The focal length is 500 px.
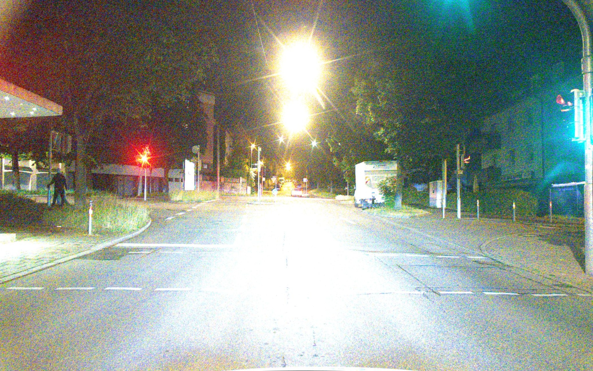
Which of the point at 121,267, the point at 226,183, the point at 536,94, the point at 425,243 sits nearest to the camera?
the point at 121,267

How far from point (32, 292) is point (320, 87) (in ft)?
126

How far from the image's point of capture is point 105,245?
12008 mm

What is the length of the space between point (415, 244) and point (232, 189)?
58.7 meters

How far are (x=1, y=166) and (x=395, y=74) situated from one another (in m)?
24.6

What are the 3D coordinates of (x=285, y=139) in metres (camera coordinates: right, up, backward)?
(-2.26, 5.95, -72.31)

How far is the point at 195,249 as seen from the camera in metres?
12.2

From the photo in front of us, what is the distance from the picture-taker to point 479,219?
73.8 ft

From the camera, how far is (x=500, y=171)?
4384cm

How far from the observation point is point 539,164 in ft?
123

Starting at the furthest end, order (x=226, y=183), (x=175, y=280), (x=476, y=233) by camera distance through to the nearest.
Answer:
(x=226, y=183) → (x=476, y=233) → (x=175, y=280)

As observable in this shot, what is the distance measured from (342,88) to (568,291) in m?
36.2

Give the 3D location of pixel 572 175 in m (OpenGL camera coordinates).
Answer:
(17.55, 0.45, -32.30)

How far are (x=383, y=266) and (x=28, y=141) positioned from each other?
34304mm

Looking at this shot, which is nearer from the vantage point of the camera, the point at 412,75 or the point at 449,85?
the point at 412,75

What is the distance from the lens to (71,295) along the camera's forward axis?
6.86 meters

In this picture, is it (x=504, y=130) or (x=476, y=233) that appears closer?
(x=476, y=233)

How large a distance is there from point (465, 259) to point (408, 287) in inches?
151

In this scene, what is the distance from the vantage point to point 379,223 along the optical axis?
21.4 metres

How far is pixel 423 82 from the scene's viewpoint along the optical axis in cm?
2504

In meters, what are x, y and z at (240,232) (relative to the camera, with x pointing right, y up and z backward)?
(-1.97, -1.54, -16.12)

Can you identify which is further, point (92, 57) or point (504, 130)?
point (504, 130)

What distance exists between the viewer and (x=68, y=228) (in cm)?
1545
